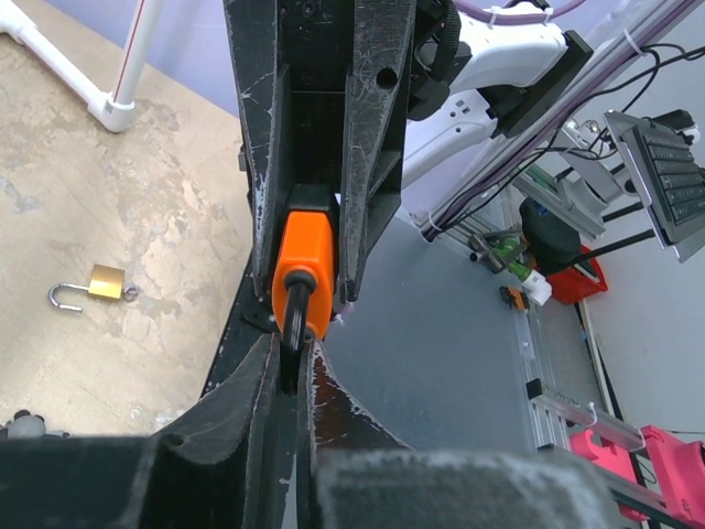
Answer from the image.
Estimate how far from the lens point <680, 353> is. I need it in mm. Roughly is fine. 2423 millimetres
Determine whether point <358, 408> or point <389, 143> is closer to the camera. point <358, 408>
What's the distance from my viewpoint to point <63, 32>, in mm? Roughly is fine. 652 millimetres
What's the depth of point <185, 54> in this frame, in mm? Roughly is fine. 734 millimetres
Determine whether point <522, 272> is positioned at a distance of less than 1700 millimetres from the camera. yes
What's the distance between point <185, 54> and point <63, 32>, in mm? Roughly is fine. 173 millimetres
